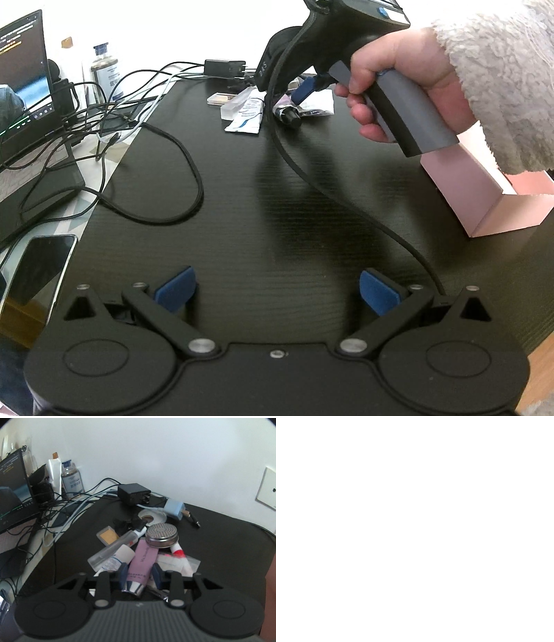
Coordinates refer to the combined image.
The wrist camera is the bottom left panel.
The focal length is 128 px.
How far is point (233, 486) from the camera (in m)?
0.220
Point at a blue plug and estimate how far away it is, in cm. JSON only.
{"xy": [174, 508], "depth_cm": 22.6}
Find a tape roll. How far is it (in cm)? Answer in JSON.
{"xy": [152, 518], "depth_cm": 25.3}
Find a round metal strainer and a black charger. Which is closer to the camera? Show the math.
Round metal strainer: pixel (161, 534), depth: about 18.7 cm
Black charger: pixel (133, 493), depth: about 25.9 cm
Compare the depths: 18.7 < 25.9
Closer to the camera: round metal strainer
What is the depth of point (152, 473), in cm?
29.9
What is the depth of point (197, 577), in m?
0.081
